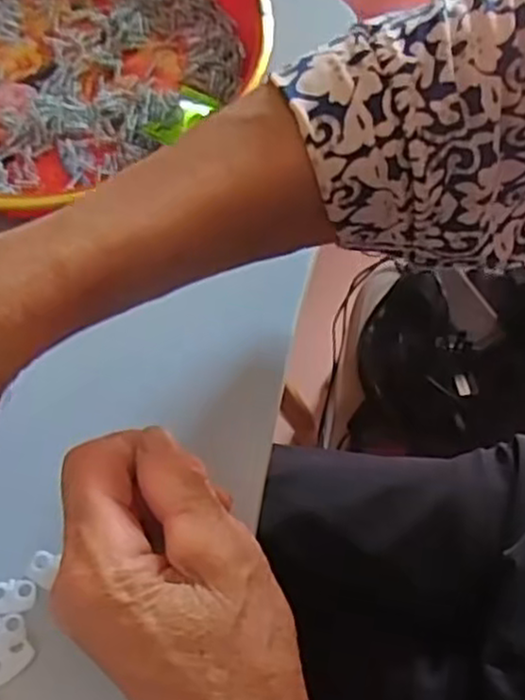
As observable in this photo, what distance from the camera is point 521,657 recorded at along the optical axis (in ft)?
1.183

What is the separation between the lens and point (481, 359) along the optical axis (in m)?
0.767

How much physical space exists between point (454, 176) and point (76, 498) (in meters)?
0.167

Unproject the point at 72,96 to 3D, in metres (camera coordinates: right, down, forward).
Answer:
(-0.099, -0.130, 0.411)

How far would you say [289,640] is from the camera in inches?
8.23

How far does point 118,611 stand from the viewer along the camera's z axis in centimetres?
20.2

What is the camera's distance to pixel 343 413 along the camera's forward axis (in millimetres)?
926

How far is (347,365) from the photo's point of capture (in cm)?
91.5

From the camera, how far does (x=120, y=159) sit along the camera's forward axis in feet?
1.267

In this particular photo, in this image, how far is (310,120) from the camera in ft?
0.788

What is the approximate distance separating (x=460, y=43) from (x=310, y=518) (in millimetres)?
288

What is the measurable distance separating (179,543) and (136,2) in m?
0.346

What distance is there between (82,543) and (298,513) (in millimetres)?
249

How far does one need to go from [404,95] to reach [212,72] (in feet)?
0.661

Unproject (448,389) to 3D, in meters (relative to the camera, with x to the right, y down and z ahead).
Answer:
(0.187, 0.043, 0.712)

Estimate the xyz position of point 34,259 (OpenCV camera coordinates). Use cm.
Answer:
(-6.8, -2.5, 22.7)

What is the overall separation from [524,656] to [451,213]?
241 millimetres

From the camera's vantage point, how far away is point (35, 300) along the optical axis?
22.1 centimetres
